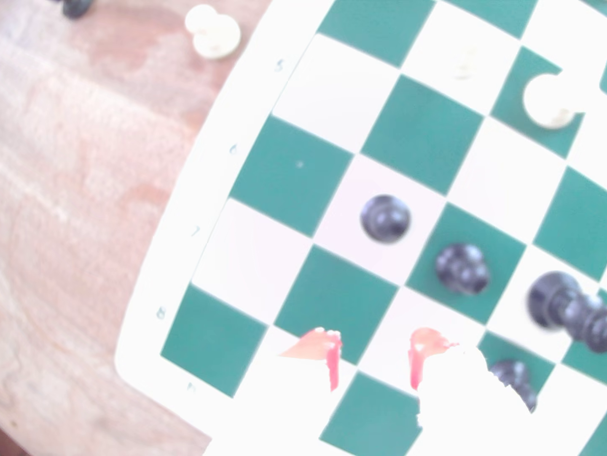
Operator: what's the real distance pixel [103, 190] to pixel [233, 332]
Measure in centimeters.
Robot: 8.3cm
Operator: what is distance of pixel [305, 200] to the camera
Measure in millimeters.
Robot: 196mm
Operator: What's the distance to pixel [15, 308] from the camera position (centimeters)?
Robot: 21.8cm
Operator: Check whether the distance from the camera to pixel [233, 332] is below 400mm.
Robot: yep
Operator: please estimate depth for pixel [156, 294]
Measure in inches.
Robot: 8.1in
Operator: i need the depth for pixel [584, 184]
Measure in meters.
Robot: 0.182m
